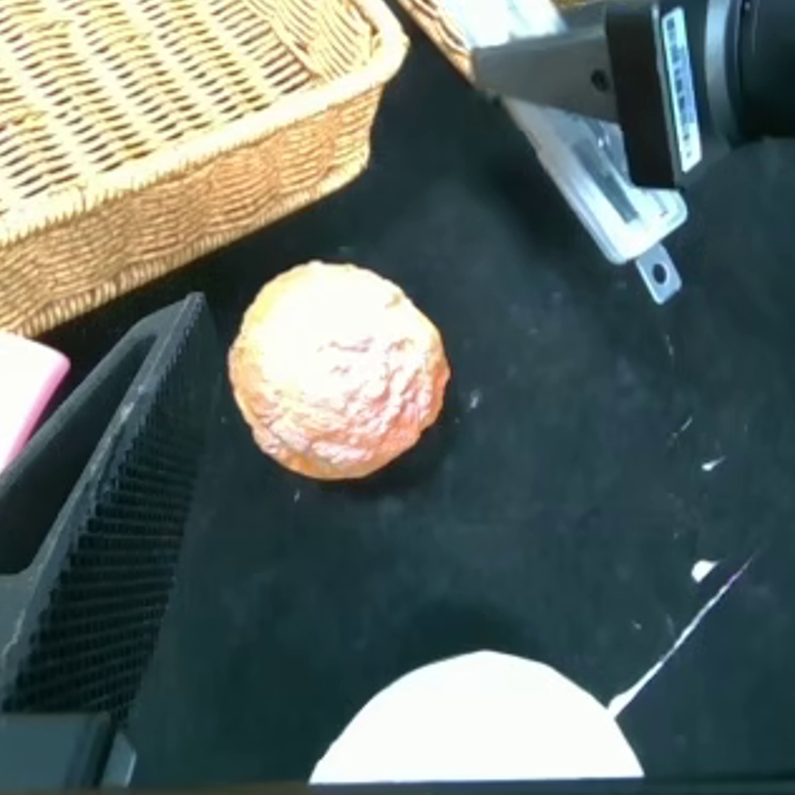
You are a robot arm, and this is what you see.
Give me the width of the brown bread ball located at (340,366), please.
Maybe 7.2 cm.
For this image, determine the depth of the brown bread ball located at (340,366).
25.7 cm from the camera.
